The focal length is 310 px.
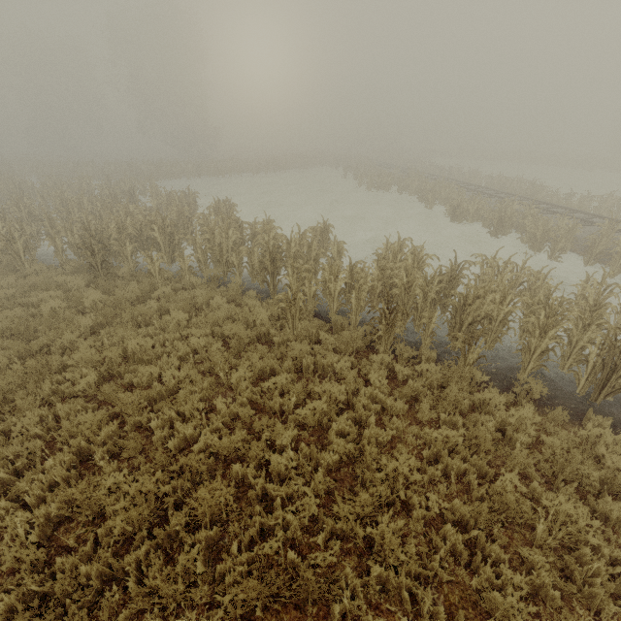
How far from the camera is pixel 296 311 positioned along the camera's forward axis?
7.70 metres

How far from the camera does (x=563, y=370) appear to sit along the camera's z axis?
7266 millimetres

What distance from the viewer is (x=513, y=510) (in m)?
4.34

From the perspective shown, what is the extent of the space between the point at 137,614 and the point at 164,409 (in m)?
2.76

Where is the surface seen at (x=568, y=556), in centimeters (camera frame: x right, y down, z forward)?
(317, 303, 382)

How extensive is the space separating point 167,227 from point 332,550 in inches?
476

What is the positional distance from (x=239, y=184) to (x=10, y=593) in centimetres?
3275

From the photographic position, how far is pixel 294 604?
368 cm

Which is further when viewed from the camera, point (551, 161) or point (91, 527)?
point (551, 161)

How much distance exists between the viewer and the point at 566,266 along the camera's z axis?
13.5 meters

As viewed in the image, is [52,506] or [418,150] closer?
[52,506]

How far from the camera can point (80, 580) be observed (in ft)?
11.8

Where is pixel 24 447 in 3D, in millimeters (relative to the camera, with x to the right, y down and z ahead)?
(-4648, 2233, 5051)

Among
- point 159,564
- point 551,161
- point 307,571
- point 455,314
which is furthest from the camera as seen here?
point 551,161

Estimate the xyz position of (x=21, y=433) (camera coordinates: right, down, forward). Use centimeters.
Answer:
(-505, 215, 543)

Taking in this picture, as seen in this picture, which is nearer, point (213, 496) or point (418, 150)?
point (213, 496)

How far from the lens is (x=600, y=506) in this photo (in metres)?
4.40

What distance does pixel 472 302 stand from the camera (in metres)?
7.18

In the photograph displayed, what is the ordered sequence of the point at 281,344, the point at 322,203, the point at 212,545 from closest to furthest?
the point at 212,545
the point at 281,344
the point at 322,203
